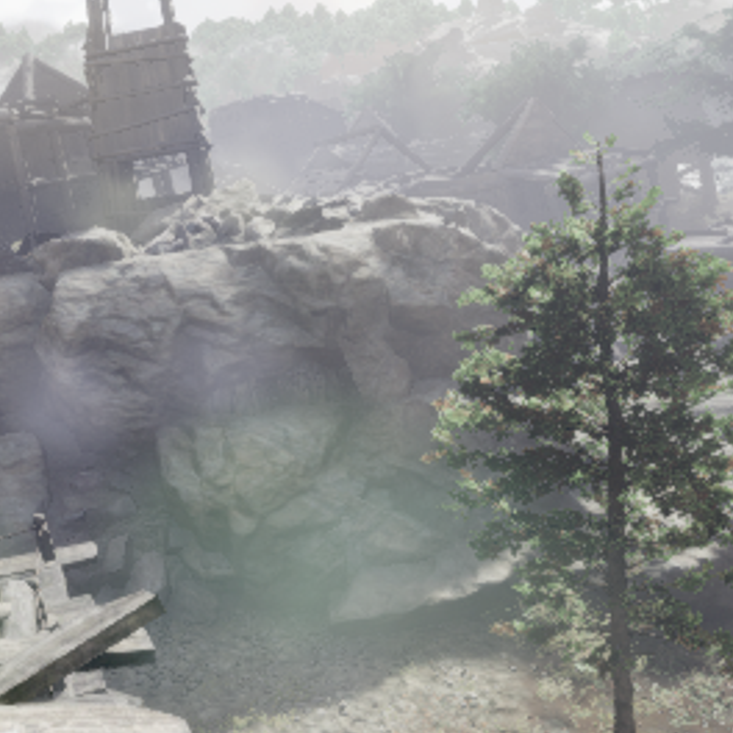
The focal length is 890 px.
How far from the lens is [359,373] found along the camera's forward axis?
63.6ft

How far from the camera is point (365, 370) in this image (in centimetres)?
1940

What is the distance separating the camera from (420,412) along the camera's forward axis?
18901 mm

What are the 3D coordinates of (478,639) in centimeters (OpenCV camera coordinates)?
(171, 458, 1648)

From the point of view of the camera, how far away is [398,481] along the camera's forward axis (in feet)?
61.4

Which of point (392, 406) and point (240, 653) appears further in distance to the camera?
point (392, 406)

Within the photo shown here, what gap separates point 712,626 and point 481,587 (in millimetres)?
3629

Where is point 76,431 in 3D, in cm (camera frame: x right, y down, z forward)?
(-676, 153, 1999)

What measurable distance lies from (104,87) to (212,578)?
18.0 metres

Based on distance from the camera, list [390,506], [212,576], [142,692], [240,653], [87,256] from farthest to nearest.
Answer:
1. [87,256]
2. [390,506]
3. [212,576]
4. [240,653]
5. [142,692]

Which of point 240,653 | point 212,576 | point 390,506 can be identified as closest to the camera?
point 240,653

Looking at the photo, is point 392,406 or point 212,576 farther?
point 392,406

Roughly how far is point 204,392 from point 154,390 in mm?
1102

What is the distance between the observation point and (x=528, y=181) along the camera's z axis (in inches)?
1757

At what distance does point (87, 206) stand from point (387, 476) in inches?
836

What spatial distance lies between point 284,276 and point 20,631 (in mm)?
13737

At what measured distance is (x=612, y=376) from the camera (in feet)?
41.7

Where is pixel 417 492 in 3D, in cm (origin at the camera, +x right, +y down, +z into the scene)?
(85, 245, 1875)

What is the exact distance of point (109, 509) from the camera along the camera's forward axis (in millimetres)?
18621

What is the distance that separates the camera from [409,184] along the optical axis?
45259mm

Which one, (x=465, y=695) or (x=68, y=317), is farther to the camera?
(x=68, y=317)

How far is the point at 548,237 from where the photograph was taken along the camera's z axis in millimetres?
12556

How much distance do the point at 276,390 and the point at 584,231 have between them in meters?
8.90
